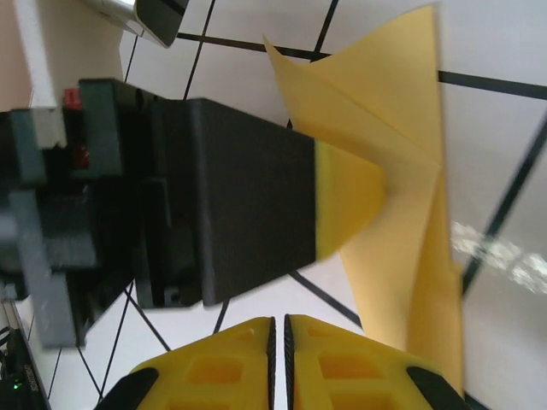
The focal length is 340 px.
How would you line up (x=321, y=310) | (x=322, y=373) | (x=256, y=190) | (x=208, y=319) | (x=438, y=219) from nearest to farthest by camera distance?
(x=322, y=373)
(x=256, y=190)
(x=438, y=219)
(x=321, y=310)
(x=208, y=319)

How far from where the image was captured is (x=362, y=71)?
5.71 inches

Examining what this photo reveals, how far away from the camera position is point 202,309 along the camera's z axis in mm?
207

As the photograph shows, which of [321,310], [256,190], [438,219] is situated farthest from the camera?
[321,310]

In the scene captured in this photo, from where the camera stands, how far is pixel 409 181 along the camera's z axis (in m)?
0.129

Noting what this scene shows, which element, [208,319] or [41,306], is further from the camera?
[208,319]

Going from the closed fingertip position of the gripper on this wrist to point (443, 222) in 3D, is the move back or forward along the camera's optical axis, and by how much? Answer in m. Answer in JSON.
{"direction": "forward", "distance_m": 0.028}

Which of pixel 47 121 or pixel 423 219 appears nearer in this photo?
pixel 47 121

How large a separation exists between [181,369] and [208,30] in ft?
0.713

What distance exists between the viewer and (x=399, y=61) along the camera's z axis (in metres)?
0.135

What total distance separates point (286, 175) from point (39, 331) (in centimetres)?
7.2

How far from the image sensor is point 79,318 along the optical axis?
0.275ft

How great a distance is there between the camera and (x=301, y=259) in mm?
96

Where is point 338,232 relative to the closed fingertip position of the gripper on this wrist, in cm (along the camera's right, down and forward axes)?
(1.7, -2.7, 0.5)

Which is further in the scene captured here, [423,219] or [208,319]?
[208,319]

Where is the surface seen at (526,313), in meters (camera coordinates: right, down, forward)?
(0.079, 0.032, 0.104)

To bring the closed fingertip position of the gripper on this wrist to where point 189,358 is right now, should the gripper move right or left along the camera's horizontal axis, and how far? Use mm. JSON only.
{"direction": "left", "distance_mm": 19}

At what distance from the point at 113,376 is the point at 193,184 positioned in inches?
10.37

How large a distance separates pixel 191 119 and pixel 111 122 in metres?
0.019

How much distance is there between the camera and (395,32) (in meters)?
0.137

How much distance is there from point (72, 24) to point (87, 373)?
324 mm

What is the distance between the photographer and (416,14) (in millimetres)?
131

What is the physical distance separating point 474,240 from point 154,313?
212mm

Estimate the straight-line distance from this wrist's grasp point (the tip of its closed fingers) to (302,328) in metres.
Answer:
0.016

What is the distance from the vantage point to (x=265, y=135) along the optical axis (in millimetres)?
88

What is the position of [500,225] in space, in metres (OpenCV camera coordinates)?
(0.074, 0.005, 0.110)

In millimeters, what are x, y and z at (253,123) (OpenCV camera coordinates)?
(-5, -22, 87)
